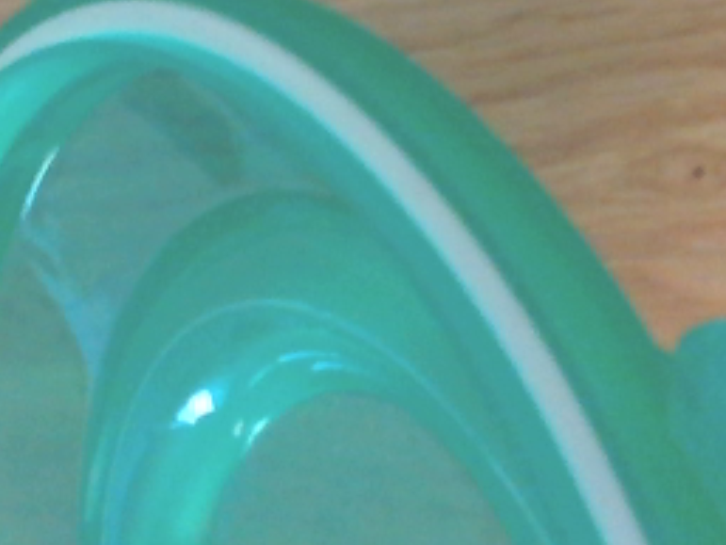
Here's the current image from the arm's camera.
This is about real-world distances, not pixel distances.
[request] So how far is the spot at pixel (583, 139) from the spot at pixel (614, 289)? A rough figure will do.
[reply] 1 inch
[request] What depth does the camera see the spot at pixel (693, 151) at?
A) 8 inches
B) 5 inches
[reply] A)
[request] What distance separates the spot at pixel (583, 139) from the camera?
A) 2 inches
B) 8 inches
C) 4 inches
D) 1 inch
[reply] B)
